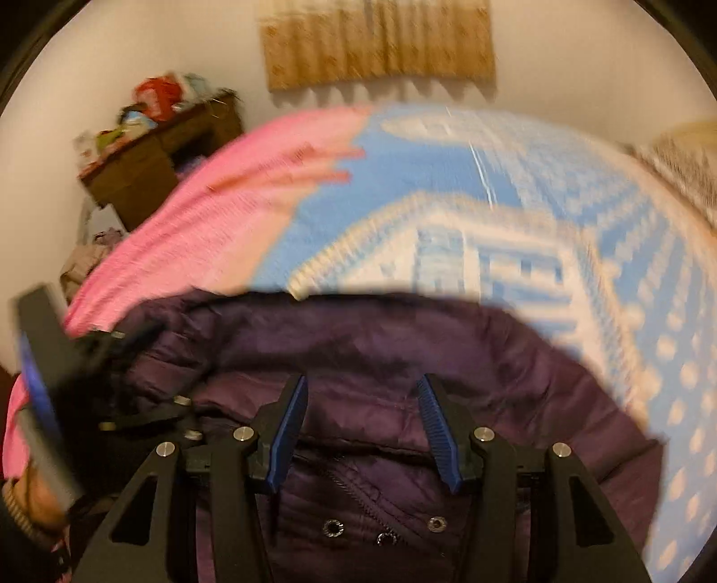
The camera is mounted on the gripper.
Query: Camera-to-point at column 463, row 359 range (metres)? Number only.
Result: 0.155
Query: distance from camera to the point at column 169, row 167 (metres)? Number only.
Result: 1.098
Query: Please tell me the depth of the point at column 405, row 497 as seen from the camera. (in metres) Number only.
Result: 0.116
Query: Between the point at column 463, row 359 and the point at column 205, row 310, what's the distance (metres)? Number only.
Result: 0.182
Query: From the viewpoint of this shot, is the point at column 430, row 76 under 0.9 meters away?
Result: no
